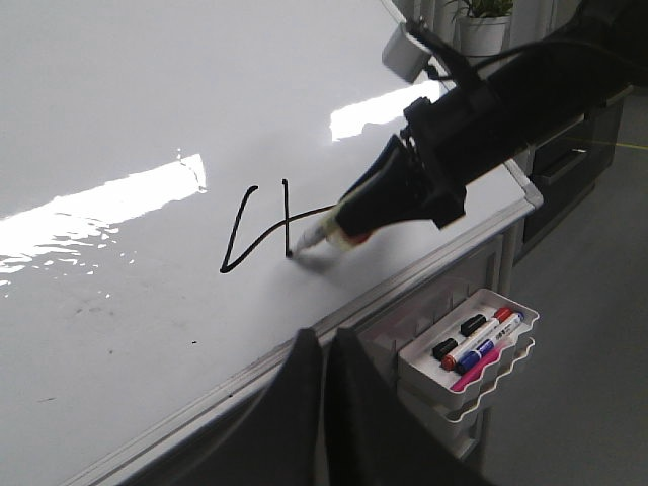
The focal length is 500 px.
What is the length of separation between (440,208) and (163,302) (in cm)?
19.7

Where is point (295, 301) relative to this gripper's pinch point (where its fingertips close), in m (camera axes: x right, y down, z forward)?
(-0.023, 0.029, 0.279)

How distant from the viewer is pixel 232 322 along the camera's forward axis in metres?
0.36

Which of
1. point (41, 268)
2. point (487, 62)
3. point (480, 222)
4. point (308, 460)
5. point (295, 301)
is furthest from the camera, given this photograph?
point (480, 222)

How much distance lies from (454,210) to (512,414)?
1.31 meters

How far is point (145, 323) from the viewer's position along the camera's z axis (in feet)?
1.09

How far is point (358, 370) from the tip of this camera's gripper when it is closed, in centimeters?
2.7

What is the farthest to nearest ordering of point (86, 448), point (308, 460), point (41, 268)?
point (41, 268) → point (86, 448) → point (308, 460)

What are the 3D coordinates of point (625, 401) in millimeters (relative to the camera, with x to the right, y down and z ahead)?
(861, 511, 1443)

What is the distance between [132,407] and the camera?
1.006 feet

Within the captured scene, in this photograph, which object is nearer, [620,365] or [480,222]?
[480,222]

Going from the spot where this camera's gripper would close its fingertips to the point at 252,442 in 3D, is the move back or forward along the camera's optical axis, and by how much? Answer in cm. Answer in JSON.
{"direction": "back", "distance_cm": 4.7}

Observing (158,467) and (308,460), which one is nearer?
(308,460)

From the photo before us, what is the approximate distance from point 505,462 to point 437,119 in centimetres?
121.7

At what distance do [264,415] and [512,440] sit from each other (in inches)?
57.67

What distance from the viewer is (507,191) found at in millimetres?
599

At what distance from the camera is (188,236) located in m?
0.38

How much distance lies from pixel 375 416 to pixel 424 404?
528 millimetres

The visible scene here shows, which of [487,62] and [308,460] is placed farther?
[487,62]

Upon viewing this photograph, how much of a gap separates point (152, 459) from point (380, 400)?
0.864ft

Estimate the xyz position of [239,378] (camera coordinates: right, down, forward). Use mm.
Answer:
(-58, 107, 344)

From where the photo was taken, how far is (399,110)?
1.869ft

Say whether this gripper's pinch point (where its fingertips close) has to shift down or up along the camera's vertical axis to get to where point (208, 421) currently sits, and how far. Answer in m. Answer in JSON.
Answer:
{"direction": "down", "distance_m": 0.093}

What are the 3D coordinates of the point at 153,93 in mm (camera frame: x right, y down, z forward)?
(-142, -107, 417)

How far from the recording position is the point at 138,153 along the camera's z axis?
0.39 meters

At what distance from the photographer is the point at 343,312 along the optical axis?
40.9cm

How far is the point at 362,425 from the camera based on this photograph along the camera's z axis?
0.07 meters
